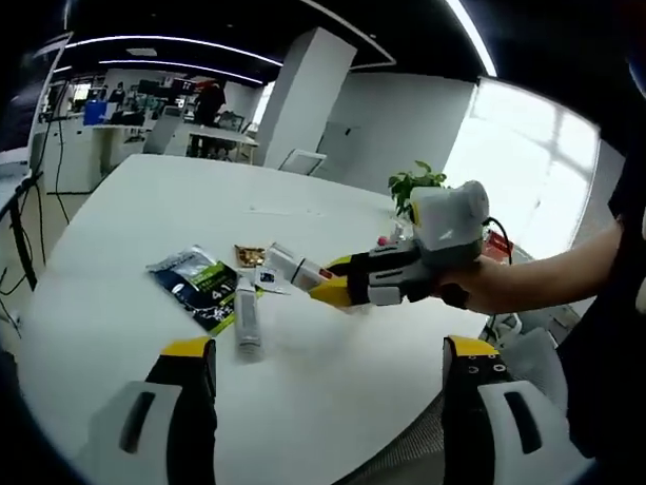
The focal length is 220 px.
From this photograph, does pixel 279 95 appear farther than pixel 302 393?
Yes

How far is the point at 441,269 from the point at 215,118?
14.565 ft

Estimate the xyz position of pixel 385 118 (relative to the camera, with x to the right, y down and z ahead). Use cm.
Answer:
(91.3, -184.5, 286.9)

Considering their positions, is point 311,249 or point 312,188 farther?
point 312,188

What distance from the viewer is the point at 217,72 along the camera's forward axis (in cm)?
442.9

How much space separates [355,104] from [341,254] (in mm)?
3639

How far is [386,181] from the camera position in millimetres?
2934

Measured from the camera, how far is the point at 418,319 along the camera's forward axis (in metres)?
0.402

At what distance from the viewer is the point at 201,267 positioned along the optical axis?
32.3cm

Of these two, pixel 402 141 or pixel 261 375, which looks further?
pixel 402 141

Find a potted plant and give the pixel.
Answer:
(415, 183)

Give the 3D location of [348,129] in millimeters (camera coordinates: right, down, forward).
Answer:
(412, -1897, 3387)

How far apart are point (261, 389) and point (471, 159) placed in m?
2.821

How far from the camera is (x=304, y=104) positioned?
2.605m

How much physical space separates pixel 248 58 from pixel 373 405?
6397 millimetres

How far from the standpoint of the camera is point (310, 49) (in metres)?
2.105

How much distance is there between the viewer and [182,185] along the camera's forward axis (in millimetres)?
582

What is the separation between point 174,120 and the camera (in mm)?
1464
